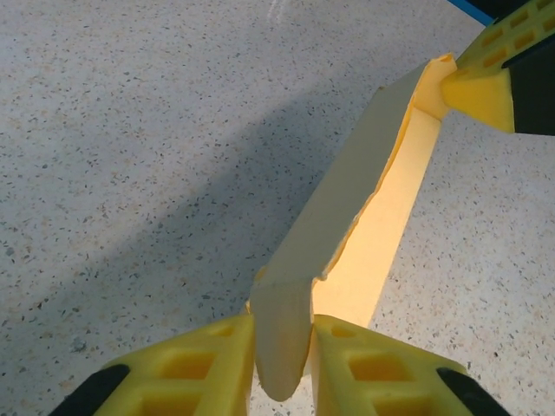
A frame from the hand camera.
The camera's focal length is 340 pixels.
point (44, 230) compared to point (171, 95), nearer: Point (44, 230)
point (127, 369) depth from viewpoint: 6.2 cm
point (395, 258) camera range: 25.8 cm
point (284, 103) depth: 31.8 cm
